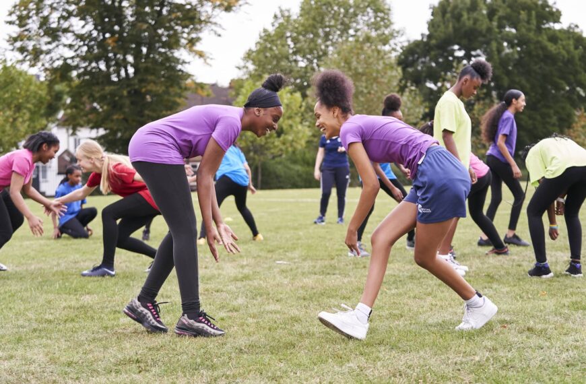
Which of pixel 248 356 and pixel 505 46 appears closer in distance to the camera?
pixel 248 356

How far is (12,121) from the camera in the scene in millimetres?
40906

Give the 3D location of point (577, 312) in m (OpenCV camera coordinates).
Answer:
(2.20, 0.93, 4.99)

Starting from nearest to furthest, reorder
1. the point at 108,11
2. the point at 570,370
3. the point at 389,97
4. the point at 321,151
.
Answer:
the point at 570,370 → the point at 389,97 → the point at 321,151 → the point at 108,11

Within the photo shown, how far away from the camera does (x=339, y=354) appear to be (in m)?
3.96

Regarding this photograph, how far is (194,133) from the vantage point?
177 inches

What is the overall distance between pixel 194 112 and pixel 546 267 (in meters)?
4.17

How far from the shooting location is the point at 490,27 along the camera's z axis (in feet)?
155

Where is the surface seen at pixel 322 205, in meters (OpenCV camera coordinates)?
(0.62, 0.27, 13.46)

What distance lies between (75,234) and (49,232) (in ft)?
6.19

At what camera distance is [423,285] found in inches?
250

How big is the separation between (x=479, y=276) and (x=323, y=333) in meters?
2.90

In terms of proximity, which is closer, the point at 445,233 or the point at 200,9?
the point at 445,233

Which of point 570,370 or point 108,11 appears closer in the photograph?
point 570,370

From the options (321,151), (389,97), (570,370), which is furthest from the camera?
(321,151)

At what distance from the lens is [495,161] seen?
9.27 meters

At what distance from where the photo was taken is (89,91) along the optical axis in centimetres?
3384

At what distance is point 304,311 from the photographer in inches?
207

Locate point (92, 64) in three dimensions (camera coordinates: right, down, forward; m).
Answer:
(-10.54, -6.71, 33.97)

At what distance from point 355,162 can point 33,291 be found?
3.84 meters

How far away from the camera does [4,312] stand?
535 cm

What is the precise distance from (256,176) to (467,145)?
128ft

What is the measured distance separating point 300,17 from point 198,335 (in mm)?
52550
